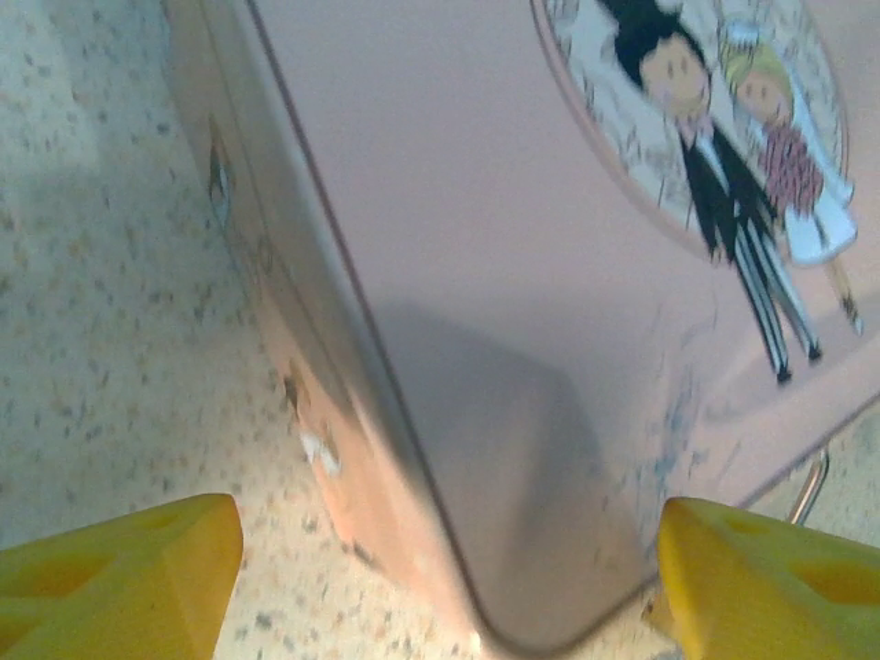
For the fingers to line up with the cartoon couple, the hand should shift 0.095 m right.
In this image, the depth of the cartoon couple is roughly 0.143 m.
